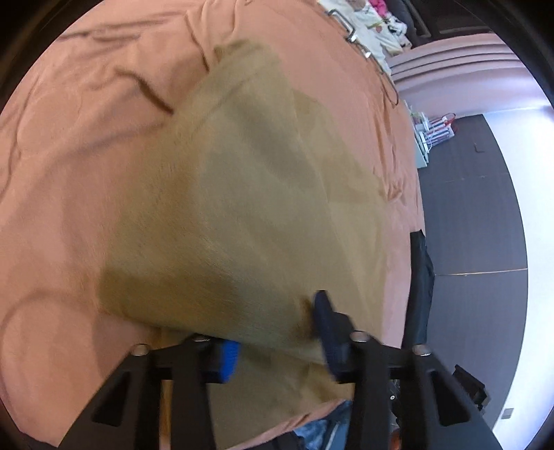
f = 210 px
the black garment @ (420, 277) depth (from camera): 45.7 cm
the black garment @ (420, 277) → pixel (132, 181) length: 59.2 cm
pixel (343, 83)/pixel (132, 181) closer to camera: pixel (132, 181)
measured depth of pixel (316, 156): 19.4 cm
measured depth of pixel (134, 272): 8.2 cm
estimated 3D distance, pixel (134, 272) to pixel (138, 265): 0.5 cm
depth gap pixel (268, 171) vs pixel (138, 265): 4.2 cm
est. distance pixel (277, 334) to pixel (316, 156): 16.4 cm
